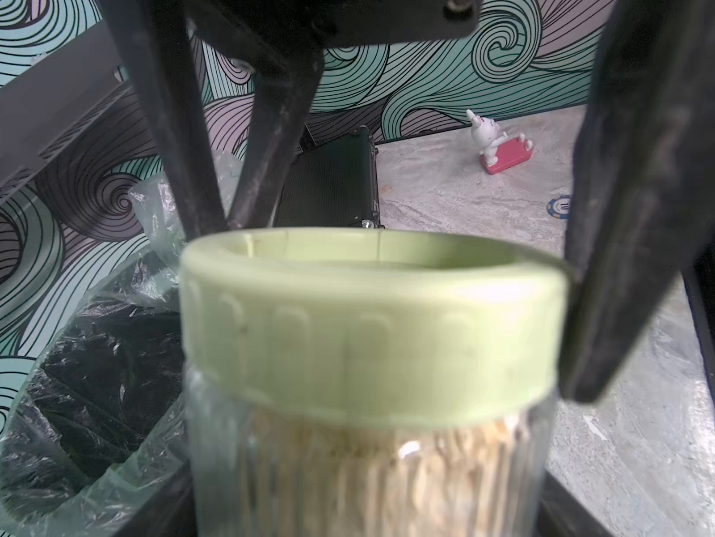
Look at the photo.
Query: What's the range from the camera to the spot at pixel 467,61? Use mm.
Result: 597 mm
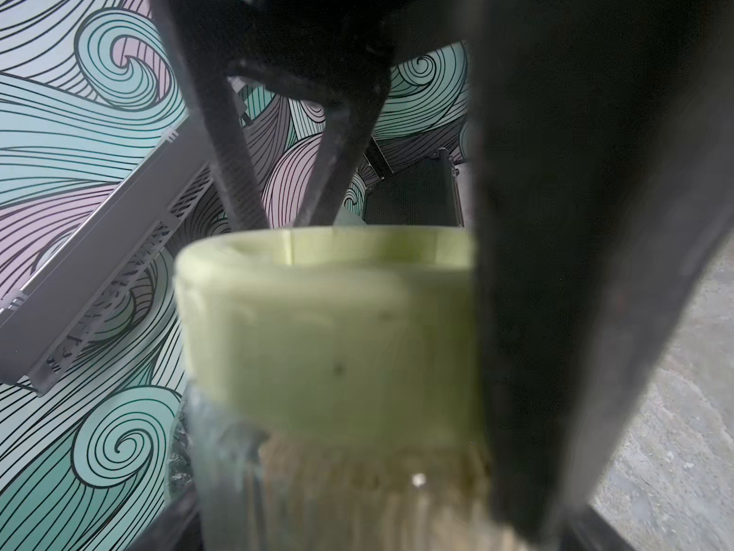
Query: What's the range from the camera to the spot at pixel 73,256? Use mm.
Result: 311 mm
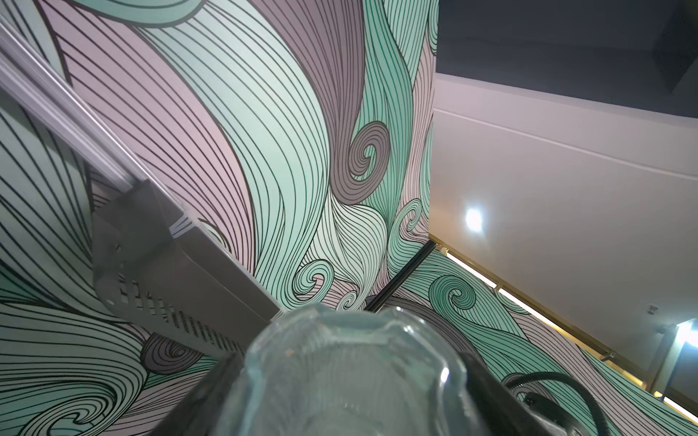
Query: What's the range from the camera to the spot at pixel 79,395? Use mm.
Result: 349 mm
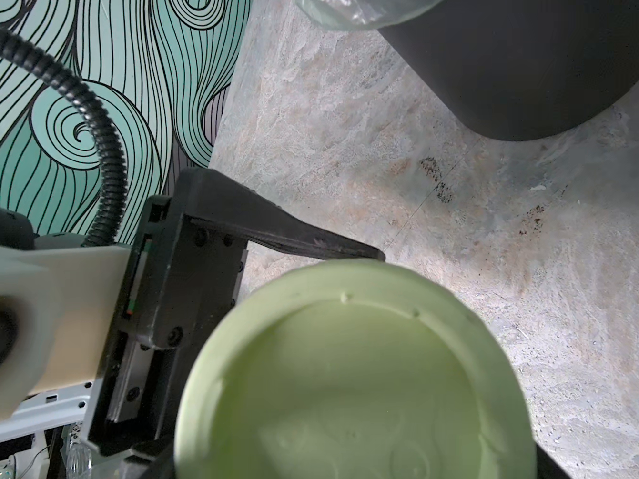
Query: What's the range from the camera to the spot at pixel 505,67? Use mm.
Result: 190 mm
